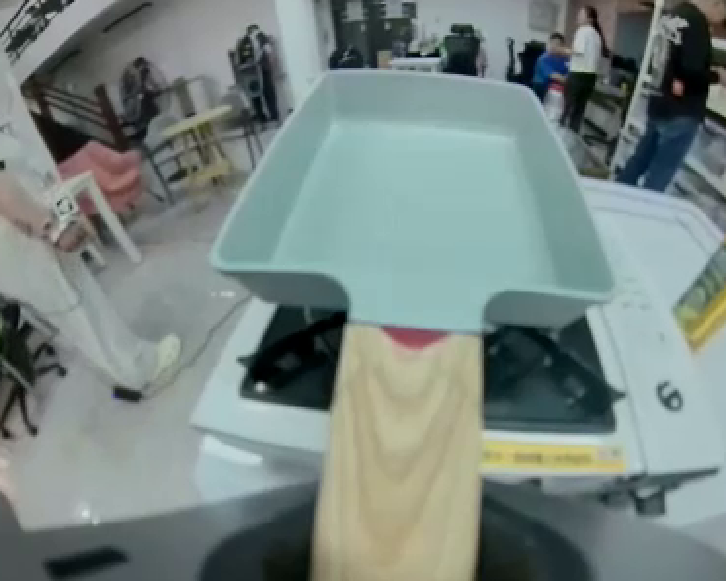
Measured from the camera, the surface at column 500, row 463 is 0.117 m away.
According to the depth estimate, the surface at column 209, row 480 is 0.187 m from the camera.
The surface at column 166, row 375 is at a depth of 1.316 m.
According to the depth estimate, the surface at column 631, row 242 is 0.349 m from the camera.
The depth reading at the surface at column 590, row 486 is 0.109 m.
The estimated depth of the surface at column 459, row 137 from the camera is 0.179 m.
